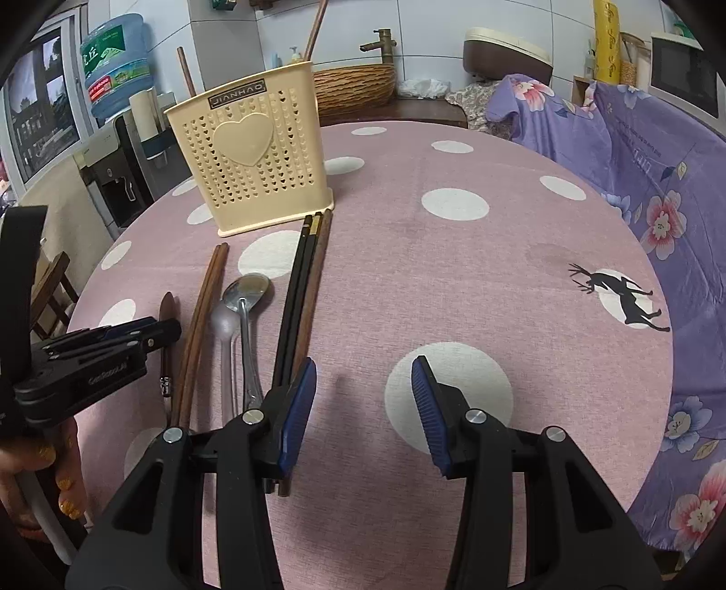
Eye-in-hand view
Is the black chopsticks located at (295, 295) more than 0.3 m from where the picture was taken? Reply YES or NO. NO
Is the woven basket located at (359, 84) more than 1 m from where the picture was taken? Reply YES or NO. NO
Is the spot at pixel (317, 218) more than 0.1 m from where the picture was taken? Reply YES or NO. YES
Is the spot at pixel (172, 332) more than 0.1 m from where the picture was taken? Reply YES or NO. YES
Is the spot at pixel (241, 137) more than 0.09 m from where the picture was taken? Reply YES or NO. YES
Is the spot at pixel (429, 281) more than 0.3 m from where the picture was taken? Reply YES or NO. NO
